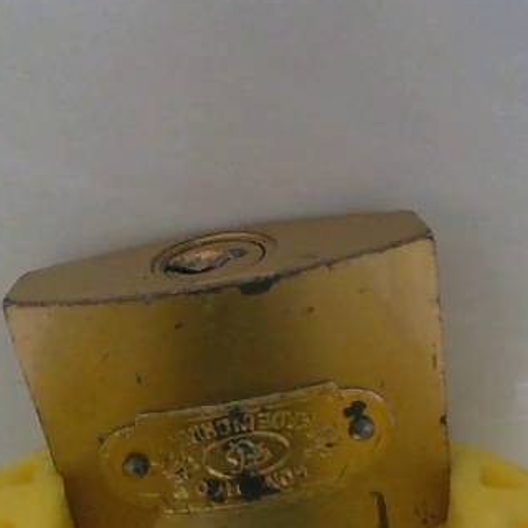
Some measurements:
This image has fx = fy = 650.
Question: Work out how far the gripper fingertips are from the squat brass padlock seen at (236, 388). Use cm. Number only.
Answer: 3.3

